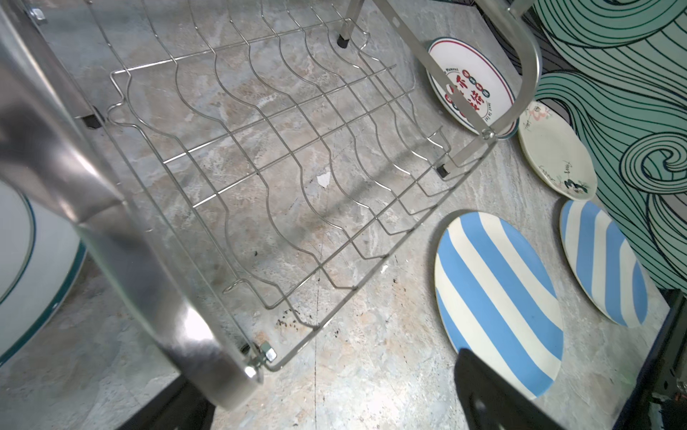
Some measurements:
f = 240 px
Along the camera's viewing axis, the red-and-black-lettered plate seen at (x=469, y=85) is 17.2 in out.
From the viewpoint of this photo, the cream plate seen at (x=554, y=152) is 18.1 in away.
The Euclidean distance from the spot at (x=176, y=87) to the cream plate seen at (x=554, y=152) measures 24.2 in.
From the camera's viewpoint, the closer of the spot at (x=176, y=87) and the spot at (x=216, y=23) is the spot at (x=176, y=87).
